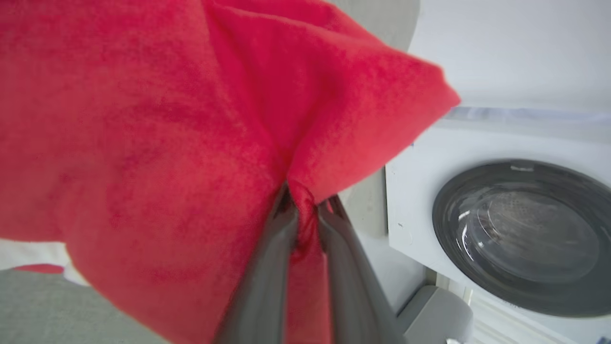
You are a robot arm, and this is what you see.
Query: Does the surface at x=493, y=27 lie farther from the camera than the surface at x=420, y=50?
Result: No.
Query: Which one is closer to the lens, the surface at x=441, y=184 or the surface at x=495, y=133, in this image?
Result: The surface at x=495, y=133.
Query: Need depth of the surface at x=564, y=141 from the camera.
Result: 50.6 cm.
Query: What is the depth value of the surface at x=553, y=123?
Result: 53.7 cm.
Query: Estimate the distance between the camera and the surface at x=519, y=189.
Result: 58.7 cm.
